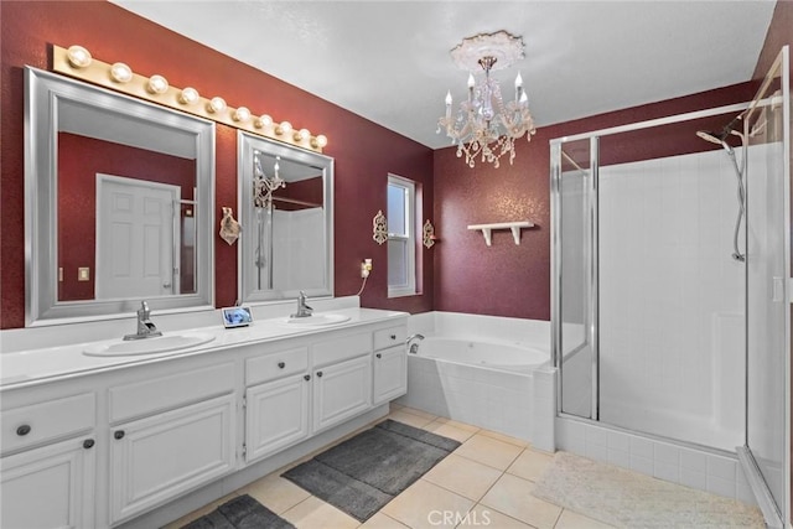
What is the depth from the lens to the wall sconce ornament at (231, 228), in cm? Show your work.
Opposite edges: (231, 208), (226, 243)
Actual size parallel to the image plane ~ 21.9 cm
Apparent size = sqrt((231 - 226)**2 + (243 - 208)**2) = 35 px
Focal length ~ 390 px
Distance = focal length * actual size / apparent size = 390 * 21.9 / 35 = 244.0 cm
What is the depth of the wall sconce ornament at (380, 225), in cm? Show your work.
Opposite edges: (379, 209), (380, 244)
Actual size parallel to the image plane ~ 32.8 cm
Apparent size = sqrt((380 - 379)**2 + (244 - 209)**2) = 35 px
Distance = focal length * actual size / apparent size = 390 * 32.8 / 35 = 365.5 cm
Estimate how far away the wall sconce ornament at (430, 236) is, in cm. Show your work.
Opposite edges: (429, 219), (428, 249)
Actual size parallel to the image plane ~ 33.3 cm
Apparent size = sqrt((429 - 428)**2 + (249 - 219)**2) = 30 px
Distance = focal length * actual size / apparent size = 390 * 33.3 / 30 = 432.9 cm
